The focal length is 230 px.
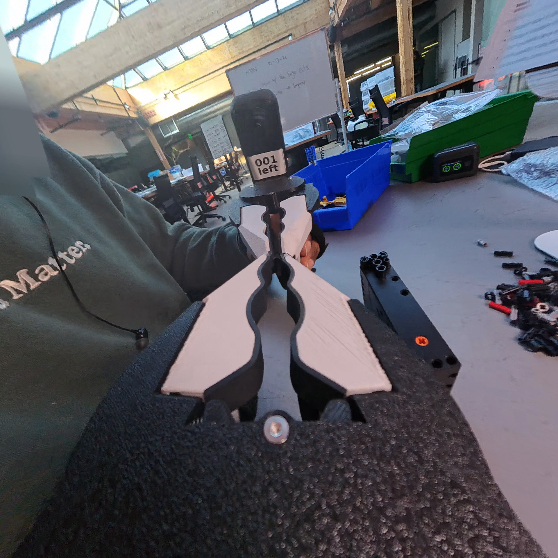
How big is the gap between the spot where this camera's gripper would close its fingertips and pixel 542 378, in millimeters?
201

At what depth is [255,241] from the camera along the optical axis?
0.181 m

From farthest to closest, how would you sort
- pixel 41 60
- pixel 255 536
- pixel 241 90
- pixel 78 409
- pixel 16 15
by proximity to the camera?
pixel 41 60 → pixel 16 15 → pixel 241 90 → pixel 78 409 → pixel 255 536

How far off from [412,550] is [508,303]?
26.0 cm

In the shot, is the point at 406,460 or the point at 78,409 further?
the point at 78,409

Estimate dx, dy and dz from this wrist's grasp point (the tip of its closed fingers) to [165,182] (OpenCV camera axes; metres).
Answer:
(-1.618, -1.355, 3.186)

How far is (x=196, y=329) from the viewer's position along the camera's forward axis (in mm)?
82

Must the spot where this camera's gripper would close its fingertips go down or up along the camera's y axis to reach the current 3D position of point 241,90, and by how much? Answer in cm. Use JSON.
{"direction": "up", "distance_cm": 167.4}

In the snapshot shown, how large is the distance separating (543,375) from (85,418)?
33.4 cm

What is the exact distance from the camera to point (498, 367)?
17.6 centimetres

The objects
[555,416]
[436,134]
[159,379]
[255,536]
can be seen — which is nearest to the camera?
[255,536]

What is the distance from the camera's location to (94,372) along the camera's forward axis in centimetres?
20.0

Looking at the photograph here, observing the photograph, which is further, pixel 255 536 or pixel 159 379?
pixel 159 379

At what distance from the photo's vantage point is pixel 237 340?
0.256 ft

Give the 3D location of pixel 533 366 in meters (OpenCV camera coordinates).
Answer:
(0.184, 0.063, 0.169)

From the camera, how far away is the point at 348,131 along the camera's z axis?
2.361 m

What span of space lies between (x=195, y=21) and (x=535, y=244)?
6.078 meters

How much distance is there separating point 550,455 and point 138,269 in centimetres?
39.4

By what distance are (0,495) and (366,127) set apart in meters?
2.885

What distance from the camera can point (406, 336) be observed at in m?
0.154

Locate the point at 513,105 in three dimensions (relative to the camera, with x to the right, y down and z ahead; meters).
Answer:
(0.496, -0.367, 0.495)

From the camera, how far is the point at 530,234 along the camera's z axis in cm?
28.4

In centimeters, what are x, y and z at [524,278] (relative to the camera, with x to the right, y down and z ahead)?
(24.1, 0.0, 23.0)

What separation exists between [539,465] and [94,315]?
1.132ft

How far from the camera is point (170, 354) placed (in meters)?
0.073

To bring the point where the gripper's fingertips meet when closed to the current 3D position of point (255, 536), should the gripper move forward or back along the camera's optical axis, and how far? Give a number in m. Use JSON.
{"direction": "back", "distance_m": 0.114}

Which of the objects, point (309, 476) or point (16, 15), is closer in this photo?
point (309, 476)
